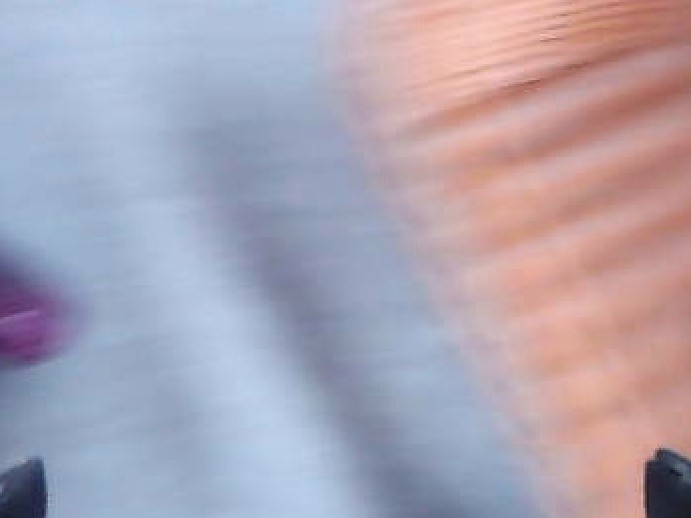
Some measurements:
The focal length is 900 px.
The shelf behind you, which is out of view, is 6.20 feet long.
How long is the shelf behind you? The shelf behind me is 6.20 feet long.
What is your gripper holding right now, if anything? Nothing that can be seen.
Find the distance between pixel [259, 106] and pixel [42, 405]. 8 inches
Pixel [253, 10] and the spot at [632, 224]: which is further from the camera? pixel [253, 10]
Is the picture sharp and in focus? No, it's very blurry.
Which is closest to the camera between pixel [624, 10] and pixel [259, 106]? pixel [624, 10]
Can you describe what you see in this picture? It is a very blurry view of a pale grey-blue surface with a ridged orange area on the right, a bit of purple-pink at the left edge, and two dark gripper tips at the bottom corners.
